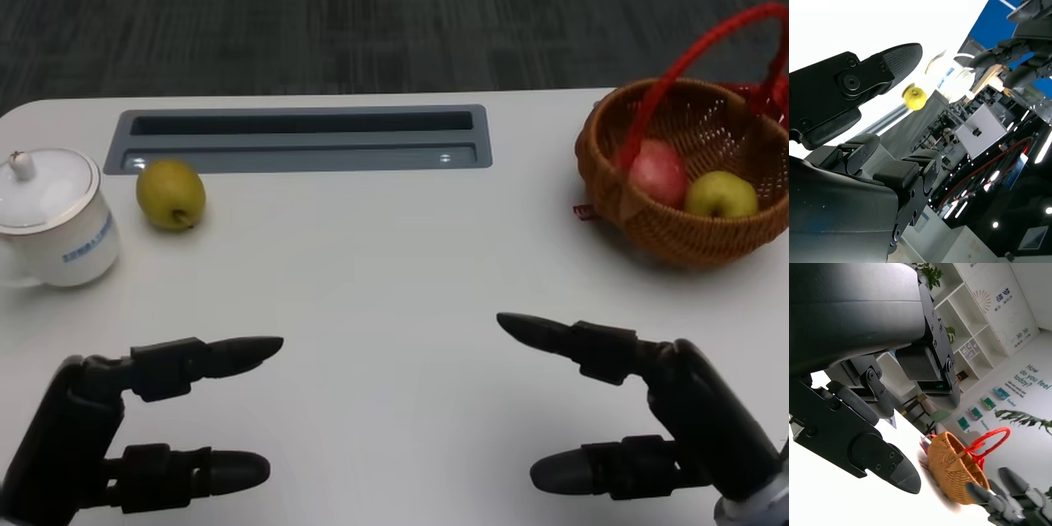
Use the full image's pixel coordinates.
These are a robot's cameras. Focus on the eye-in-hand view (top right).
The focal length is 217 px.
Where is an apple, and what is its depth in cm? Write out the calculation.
Location: (915, 97)
Opposite edges: (906, 106), (922, 90)
Size in the image = sqrt((922 - 906)^2 + (106 - 90)^2) = 23 px
Actual size ≈ 5.5 cm
Depth = focal length * actual size / size in the image = 217 * 5.5 / 23 = 51.9 cm
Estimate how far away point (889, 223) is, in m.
0.088
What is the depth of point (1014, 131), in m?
5.334
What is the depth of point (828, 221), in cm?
6.3
